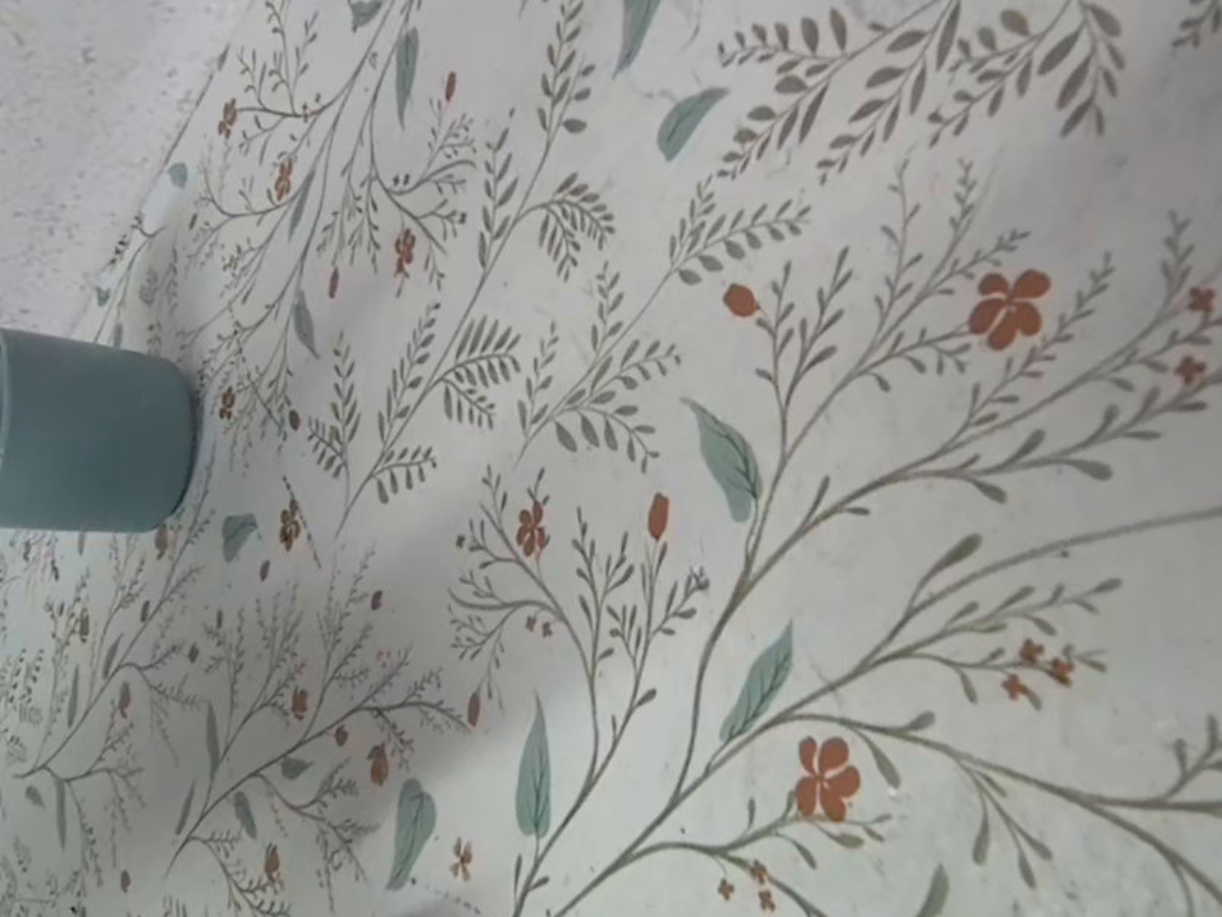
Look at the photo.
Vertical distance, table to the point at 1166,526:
0.0 cm.
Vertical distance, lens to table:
17.0 cm.
